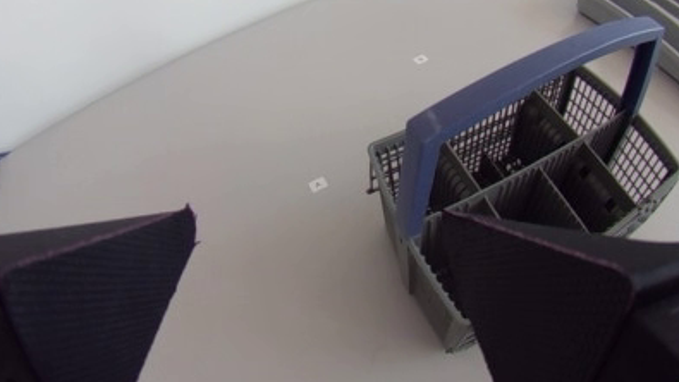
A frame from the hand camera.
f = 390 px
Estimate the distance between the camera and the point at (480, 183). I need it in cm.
35.3
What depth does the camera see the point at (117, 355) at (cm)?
6.7
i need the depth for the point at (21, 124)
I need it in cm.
55.4
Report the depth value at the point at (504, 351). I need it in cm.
7.8
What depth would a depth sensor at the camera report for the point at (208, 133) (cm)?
49.7
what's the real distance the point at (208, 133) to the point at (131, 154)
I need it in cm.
12.6
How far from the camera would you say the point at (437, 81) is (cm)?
47.8
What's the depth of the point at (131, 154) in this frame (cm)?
50.1
